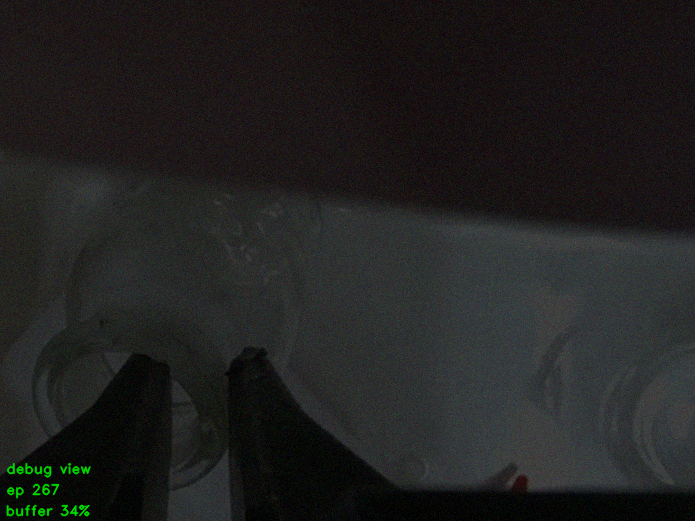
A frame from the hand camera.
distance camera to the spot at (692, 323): 26.0cm.
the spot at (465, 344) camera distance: 25.7cm.
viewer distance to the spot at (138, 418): 10.2cm.
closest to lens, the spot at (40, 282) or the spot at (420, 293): The spot at (40, 282).
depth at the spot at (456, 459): 26.0cm.
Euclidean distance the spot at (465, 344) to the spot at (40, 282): 12.8cm.
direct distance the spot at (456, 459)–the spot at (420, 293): 5.3cm.
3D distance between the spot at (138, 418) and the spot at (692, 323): 20.3cm.
